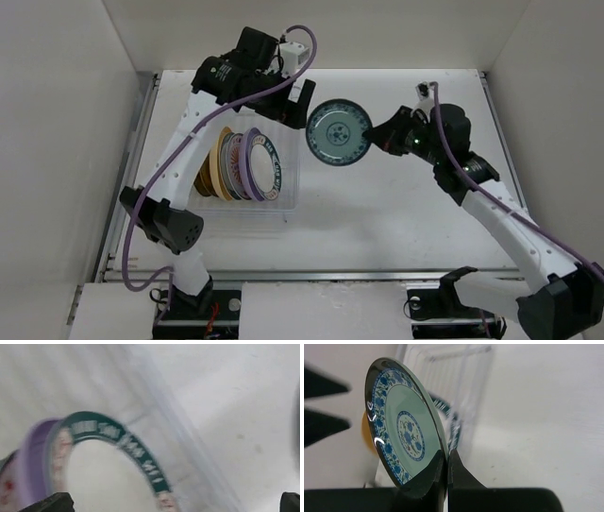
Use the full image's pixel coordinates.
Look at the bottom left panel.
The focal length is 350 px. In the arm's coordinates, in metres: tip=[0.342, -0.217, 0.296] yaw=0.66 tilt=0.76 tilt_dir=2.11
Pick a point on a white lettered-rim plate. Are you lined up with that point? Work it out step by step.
White lettered-rim plate: at (117, 501)
Spot straight below the gripper: (156, 443)
Offset right in the picture ~ -0.041 m
Offset up in the picture ~ -0.050 m
Picture right, in the arm's axes = (cos(yaw), sin(yaw)) = (cos(0.66), sin(0.66)) = (0.790, 0.613)
Picture up, in the arm's axes = (-sin(yaw), cos(yaw)) = (-0.613, 0.790)
Move = offset right * picture right + offset up * picture up = -0.041 * (0.790, 0.613) + (-0.050) * (-0.613, 0.790) = (-0.002, -0.065) m
Goal = tip + move = (0.342, -0.217) + (-0.002, -0.065) = (0.340, -0.282) m
Distance to move = sqrt((-0.002)**2 + (-0.065)**2) = 0.065 m
Lined up (within 0.02 m)? 0.065 >= 0.02, so no
